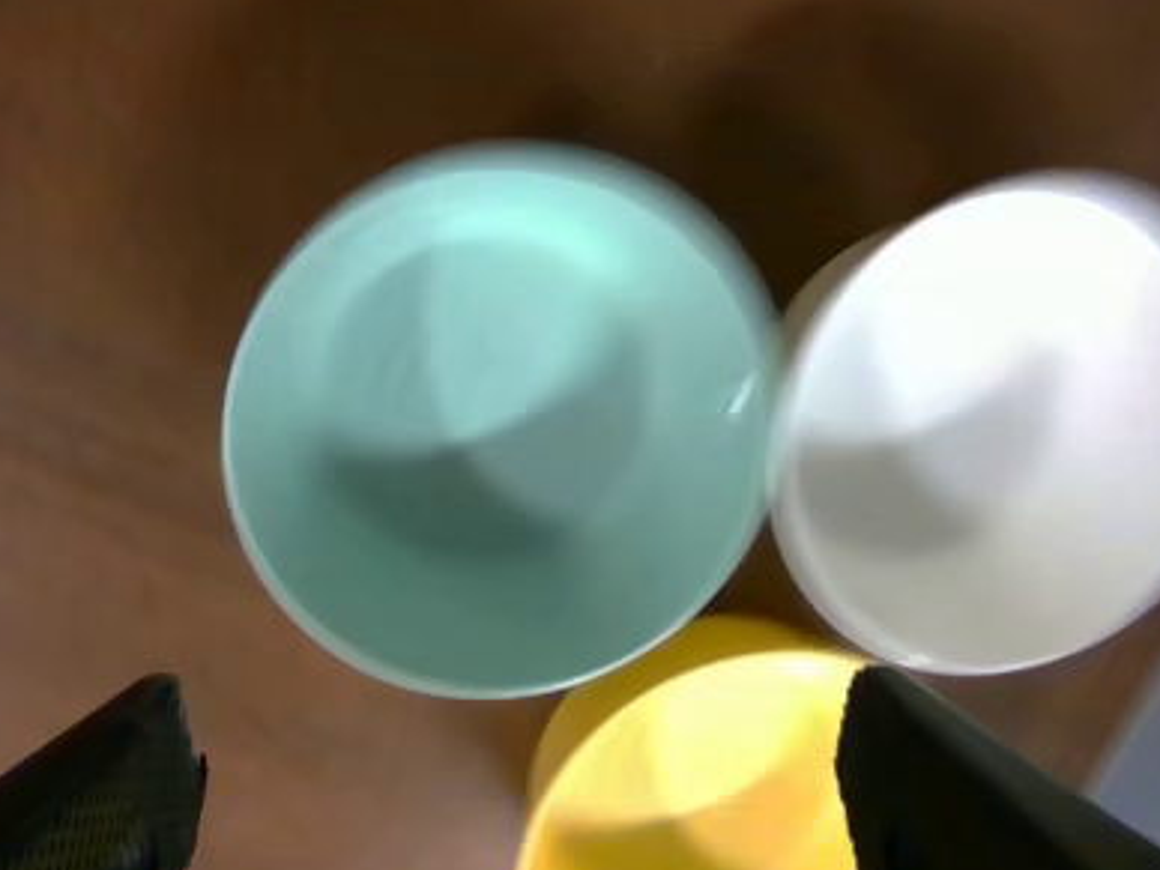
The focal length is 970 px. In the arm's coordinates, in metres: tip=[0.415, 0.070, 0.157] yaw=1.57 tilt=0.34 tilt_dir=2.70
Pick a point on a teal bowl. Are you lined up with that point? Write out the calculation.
Teal bowl: pixel (497, 423)
Spot straight below the gripper: (434, 412)
Gap right in the image ~ 0.017 m
Gap up in the image ~ -0.004 m
Image right, in the arm's axes = (cos(yaw), sin(yaw)) = (cos(1.57), sin(1.57)) = (0.001, 1.000)
Image up, in the arm's axes = (-sin(yaw), cos(yaw)) = (-1.000, 0.001)
Move = gap right * image right + gap up * image up = 0.017 * (0.001, 1.000) + (-0.004) * (-1.000, 0.001) = (0.004, 0.017) m
Goal = tip + move = (0.415, 0.070) + (0.004, 0.017) = (0.419, 0.087) m
Length of the move = sqrt(0.004**2 + 0.017**2) = 0.017 m
Lined up (within 0.02 m)? 0.017 < 0.02, so yes
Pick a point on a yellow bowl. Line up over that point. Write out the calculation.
Yellow bowl: pixel (689, 814)
Spot straight below the gripper: (434, 412)
Gap right in the image ~ 0.075 m
Gap up in the image ~ -0.126 m
Image right, in the arm's axes = (cos(yaw), sin(yaw)) = (cos(1.57), sin(1.57)) = (0.001, 1.000)
Image up, in the arm's axes = (-sin(yaw), cos(yaw)) = (-1.000, 0.001)
Move = gap right * image right + gap up * image up = 0.075 * (0.001, 1.000) + (-0.126) * (-1.000, 0.001) = (0.126, 0.075) m
Goal = tip + move = (0.415, 0.070) + (0.126, 0.075) = (0.541, 0.145) m
Length of the move = sqrt(0.126**2 + 0.075**2) = 0.147 m
Lined up already (within 0.02 m)? 0.147 >= 0.02, so no
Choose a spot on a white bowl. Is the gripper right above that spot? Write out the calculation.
White bowl: pixel (1020, 411)
Spot straight below the gripper: (434, 412)
Gap right in the image ~ 0.169 m
Gap up in the image ~ -0.003 m
Image right, in the arm's axes = (cos(yaw), sin(yaw)) = (cos(1.57), sin(1.57)) = (0.001, 1.000)
Image up, in the arm's axes = (-sin(yaw), cos(yaw)) = (-1.000, 0.001)
Move = gap right * image right + gap up * image up = 0.169 * (0.001, 1.000) + (-0.003) * (-1.000, 0.001) = (0.003, 0.169) m
Goal = tip + move = (0.415, 0.070) + (0.003, 0.169) = (0.418, 0.239) m
Length of the move = sqrt(0.003**2 + 0.169**2) = 0.169 m
Lined up (within 0.02 m)? 0.169 >= 0.02, so no
